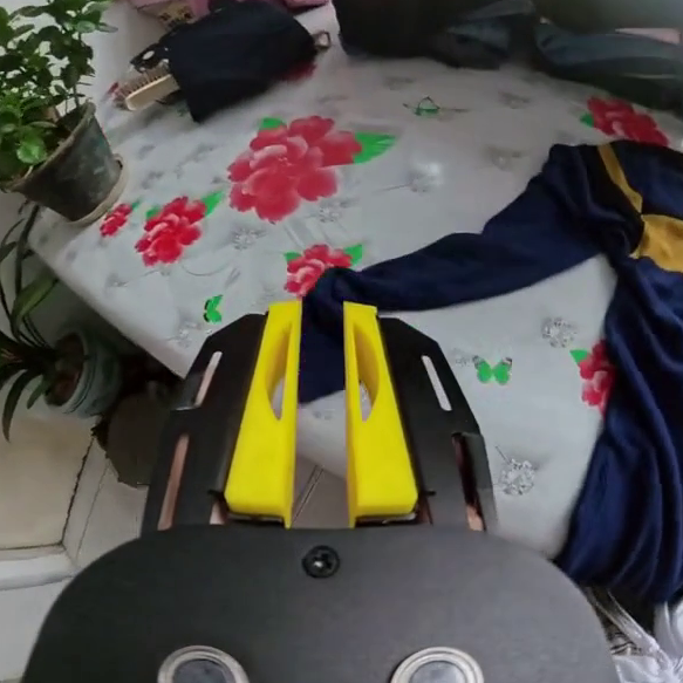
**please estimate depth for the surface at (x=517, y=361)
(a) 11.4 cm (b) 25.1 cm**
b

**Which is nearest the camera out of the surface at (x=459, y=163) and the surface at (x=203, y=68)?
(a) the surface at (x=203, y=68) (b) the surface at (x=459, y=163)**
b

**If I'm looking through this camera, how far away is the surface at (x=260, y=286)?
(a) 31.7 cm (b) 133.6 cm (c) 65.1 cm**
a

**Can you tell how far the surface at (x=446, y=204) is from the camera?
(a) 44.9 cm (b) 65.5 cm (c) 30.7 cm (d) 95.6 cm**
c

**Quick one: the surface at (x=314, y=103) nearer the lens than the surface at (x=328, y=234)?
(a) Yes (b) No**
b

